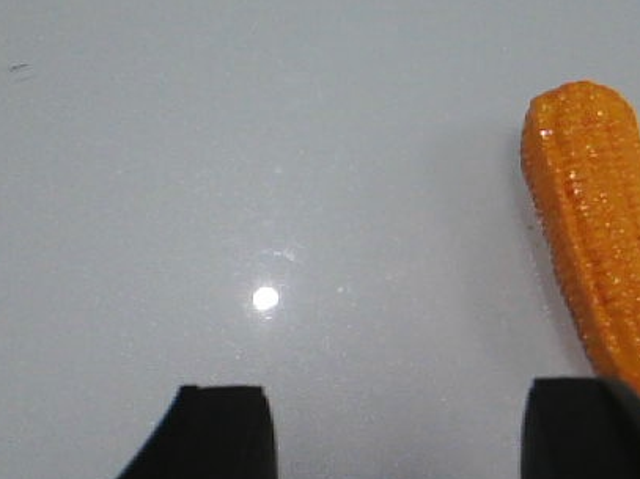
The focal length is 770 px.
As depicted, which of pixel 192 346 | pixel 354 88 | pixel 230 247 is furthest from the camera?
pixel 354 88

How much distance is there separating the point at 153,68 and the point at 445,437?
0.819 ft

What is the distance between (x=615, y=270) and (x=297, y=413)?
0.127m

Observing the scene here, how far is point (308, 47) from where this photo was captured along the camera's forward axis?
40.4cm

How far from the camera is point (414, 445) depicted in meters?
0.278

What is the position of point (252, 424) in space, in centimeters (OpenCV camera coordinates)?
(-0.9, 2.4, 10.3)

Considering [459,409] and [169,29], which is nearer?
[459,409]

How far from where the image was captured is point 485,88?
1.202 feet

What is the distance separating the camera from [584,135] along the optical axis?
29.0cm

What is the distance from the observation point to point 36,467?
300mm

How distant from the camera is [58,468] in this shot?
0.298 meters

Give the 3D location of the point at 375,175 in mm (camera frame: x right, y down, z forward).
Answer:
(25, -29, 349)

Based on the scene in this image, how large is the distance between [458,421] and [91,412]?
0.141 meters

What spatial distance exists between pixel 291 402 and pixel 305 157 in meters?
0.120

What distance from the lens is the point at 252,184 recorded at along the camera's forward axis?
14.13 inches

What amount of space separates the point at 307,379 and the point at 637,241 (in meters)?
0.132

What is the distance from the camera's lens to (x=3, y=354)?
331 mm

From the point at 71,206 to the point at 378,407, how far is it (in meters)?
0.177

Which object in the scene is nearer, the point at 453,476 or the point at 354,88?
the point at 453,476

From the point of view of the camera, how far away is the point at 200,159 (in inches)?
14.69

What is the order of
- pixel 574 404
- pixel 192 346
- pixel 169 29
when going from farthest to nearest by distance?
pixel 169 29
pixel 192 346
pixel 574 404

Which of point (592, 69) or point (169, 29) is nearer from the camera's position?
point (592, 69)

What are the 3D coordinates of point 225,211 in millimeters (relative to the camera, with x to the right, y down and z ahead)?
(-42, -13, 353)
